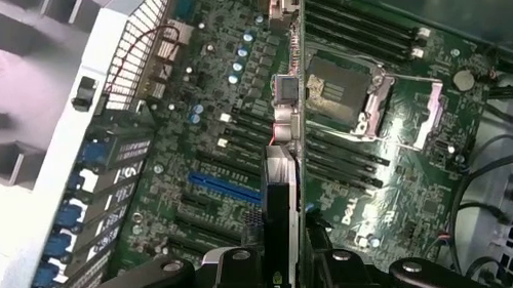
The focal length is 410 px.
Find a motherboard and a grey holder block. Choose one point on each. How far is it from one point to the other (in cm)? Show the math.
Motherboard: at (396, 85), depth ≈ 38.0 cm
Grey holder block: at (11, 163), depth ≈ 36.5 cm
Offset in the image plane ≈ 36.2 cm
Depth offset = 38.0 - 36.5 = 1.5 cm
Straight-line distance = sqrt(offset in the image plane^2 + depth offset^2) = sqrt(36.2^2 + 1.5^2) = 36.2 cm
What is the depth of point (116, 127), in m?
0.285
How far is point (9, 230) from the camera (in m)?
0.384
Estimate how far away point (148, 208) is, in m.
0.371
